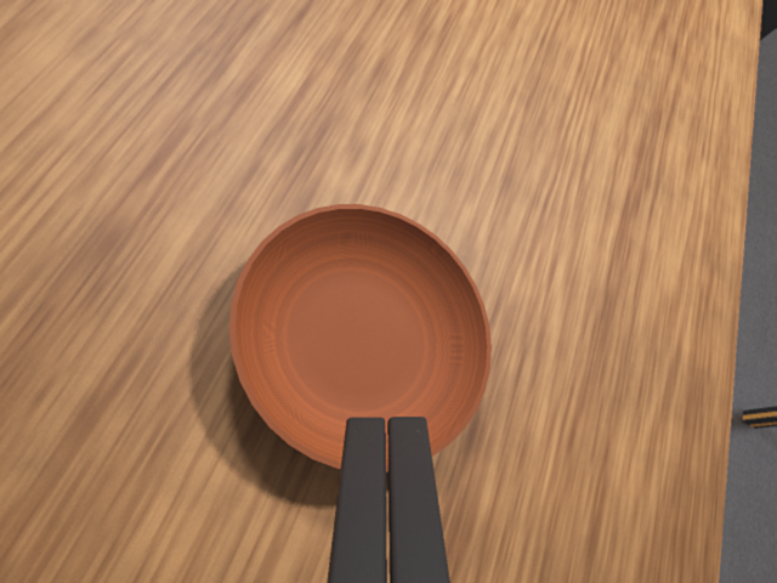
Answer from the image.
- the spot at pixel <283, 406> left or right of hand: left
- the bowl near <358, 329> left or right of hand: left
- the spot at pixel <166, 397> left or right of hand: left
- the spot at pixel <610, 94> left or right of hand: right
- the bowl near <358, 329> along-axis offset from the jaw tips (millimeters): 132
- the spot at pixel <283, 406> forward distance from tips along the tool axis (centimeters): 8.1
